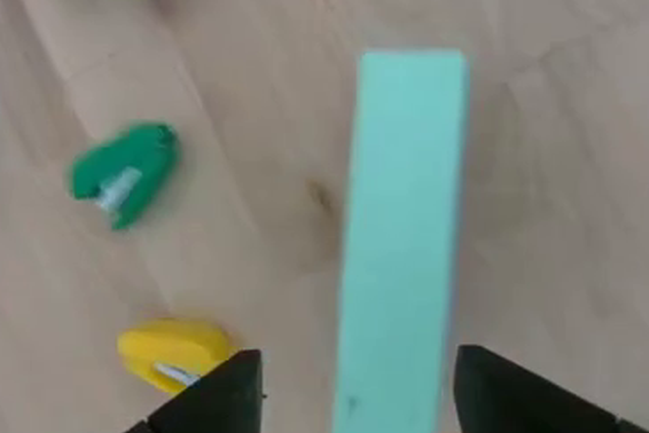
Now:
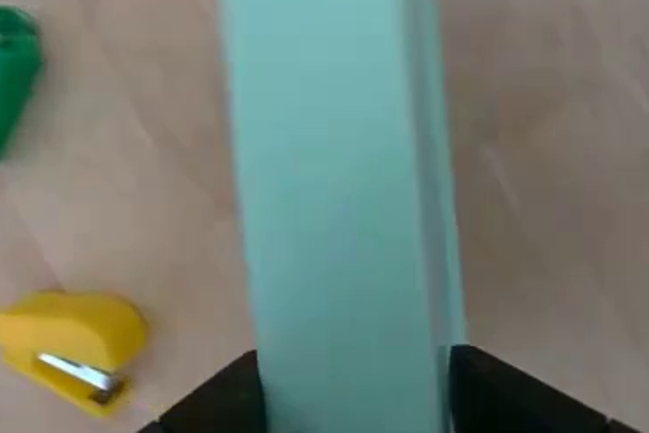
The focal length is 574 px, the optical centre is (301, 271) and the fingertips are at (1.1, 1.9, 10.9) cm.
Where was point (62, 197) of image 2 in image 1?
[180, 253]
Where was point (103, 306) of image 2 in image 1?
[206, 329]
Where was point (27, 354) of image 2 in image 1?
[147, 362]
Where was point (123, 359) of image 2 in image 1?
[212, 367]
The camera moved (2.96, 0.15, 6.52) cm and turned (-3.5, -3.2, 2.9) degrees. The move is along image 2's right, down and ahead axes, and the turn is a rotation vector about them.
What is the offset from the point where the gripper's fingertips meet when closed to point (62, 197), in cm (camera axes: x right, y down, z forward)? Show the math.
Match in image 1: (180, 253)
Lens distortion: small
With the camera's turn undone = (180, 253) rotated by (3.5, 3.2, -2.9) degrees = (211, 223)
Parallax in x = 211 - 62 = 149 px
Pixels from centre = 211 - 301 = -90 px
Depth = (focal length * move right - pixels from centre * move ahead) / parallax = (574 * 2.96 - (-90) * 6.52) / 149 = (1699.04 - (-586.8)) / 149 = 2285.84 / 149 = 15.3 cm
Right of the camera = (x - centre x) * depth / focal length = (62 - 301) * 15.3 / 574 = -6.4 cm
Down from the camera = (y - centre y) * depth / focal length = (197 - 271) * 15.3 / 574 = -2.0 cm
Offset = (right, down, depth) - fingertips = (-6.4, -2.0, 15.3) - (1.1, 1.9, 10.9) = (-7.5, -3.9, 4.4) cm
Between the fingers? no
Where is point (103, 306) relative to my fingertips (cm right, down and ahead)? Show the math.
Match in image 1: (206, 329)
Lens distortion: small
With the camera's turn undone = (206, 329) rotated by (3.5, 3.2, -2.9) degrees = (241, 297)
Parallax in x = 241 - 103 = 138 px
Pixels from centre = 241 - 301 = -60 px
Depth = (focal length * move right - pixels from centre * move ahead) / parallax = (574 * 2.96 - (-60) * 6.52) / 138 = (1699.04 - (-391.2)) / 138 = 2090.24 / 138 = 15.1 cm
Right of the camera = (x - centre x) * depth / focal length = (103 - 301) * 15.1 / 574 = -5.2 cm
Down from the camera = (y - centre y) * depth / focal length = (306 - 271) * 15.1 / 574 = 0.9 cm
Offset = (right, down, depth) - fingertips = (-5.2, 0.9, 15.1) - (1.1, 1.9, 10.9) = (-6.3, -1.0, 4.2) cm
Between the fingers? no
